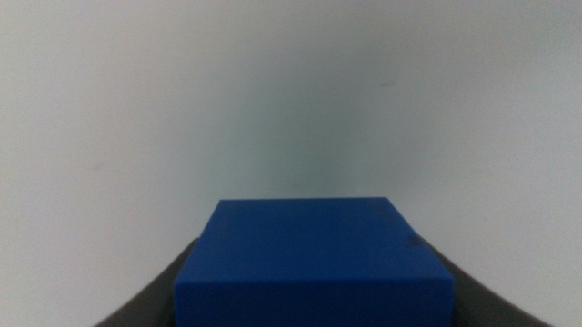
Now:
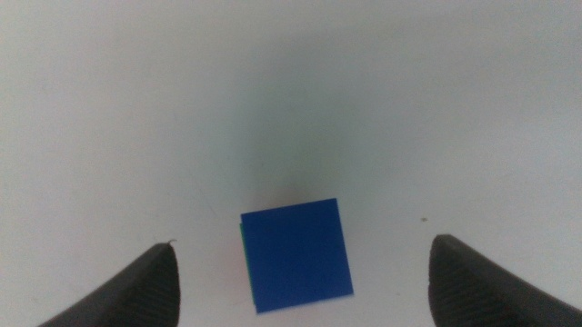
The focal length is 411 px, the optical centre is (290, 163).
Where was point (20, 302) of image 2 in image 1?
out of view
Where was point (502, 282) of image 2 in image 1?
on the gripper
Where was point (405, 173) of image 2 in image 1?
out of view
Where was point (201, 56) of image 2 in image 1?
out of view
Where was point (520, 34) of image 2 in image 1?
out of view
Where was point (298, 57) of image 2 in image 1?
out of view
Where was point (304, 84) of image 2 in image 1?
out of view
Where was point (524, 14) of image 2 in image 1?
out of view
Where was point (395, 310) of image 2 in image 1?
out of view
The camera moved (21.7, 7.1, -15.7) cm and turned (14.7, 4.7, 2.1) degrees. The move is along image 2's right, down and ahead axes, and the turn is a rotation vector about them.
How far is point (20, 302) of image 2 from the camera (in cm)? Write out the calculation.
Match in image 1: out of view, so can't triangulate
Depth: about 31.1 cm
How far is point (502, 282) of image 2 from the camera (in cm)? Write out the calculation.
Match in image 1: it moves with the camera, so can't triangulate
Depth: about 8.8 cm
